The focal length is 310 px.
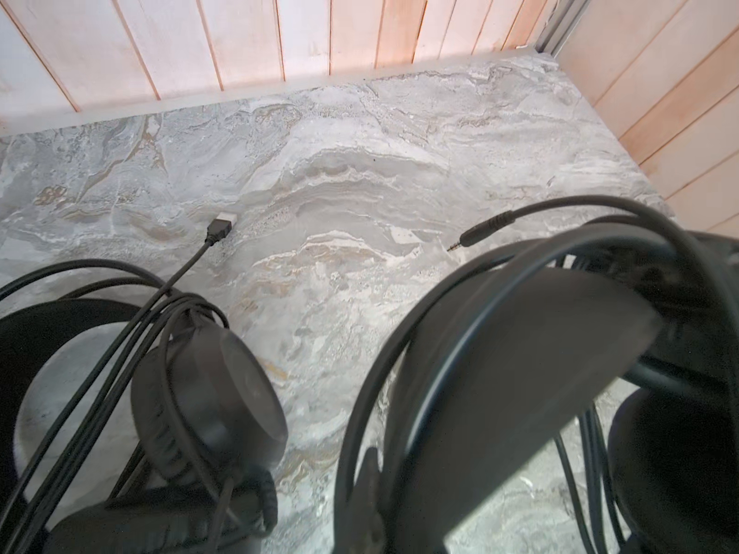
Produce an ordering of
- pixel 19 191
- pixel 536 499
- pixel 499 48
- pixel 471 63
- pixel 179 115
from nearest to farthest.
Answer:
pixel 536 499 → pixel 19 191 → pixel 179 115 → pixel 471 63 → pixel 499 48

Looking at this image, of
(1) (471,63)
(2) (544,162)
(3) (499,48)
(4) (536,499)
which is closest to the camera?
(4) (536,499)

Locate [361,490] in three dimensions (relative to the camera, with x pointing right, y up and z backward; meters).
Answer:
(-0.002, -0.048, -0.073)

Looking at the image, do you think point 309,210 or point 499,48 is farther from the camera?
point 499,48

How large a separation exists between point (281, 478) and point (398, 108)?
407 mm

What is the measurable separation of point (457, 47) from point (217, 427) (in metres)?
0.582

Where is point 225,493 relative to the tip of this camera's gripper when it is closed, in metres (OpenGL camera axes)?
(-0.074, -0.044, -0.059)

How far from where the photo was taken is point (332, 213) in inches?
13.25

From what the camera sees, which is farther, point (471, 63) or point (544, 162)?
point (471, 63)

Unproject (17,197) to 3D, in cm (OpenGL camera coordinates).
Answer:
(-30.4, 6.5, -28.9)

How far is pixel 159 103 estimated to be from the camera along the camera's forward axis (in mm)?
362

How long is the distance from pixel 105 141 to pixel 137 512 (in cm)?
32.4

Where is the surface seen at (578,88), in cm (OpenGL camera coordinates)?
(38.3, 32.1, -55.5)

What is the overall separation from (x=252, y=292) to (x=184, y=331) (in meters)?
0.102

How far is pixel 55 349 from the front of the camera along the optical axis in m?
0.241

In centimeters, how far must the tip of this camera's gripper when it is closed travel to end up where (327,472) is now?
18.2

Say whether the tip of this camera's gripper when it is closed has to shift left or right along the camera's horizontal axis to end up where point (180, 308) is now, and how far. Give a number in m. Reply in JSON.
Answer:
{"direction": "left", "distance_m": 0.122}

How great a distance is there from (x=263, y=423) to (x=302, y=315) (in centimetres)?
11.5

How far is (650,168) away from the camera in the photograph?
49.5cm

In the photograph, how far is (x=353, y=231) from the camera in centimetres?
33.2

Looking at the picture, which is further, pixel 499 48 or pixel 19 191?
pixel 499 48

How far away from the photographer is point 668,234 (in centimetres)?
7.9

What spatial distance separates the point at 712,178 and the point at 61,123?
81.5 centimetres

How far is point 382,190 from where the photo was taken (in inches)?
14.12

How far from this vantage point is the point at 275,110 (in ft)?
1.232

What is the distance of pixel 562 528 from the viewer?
0.256 meters

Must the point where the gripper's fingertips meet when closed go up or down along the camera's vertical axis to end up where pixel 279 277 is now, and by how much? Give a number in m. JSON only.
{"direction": "up", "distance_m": 0.053}
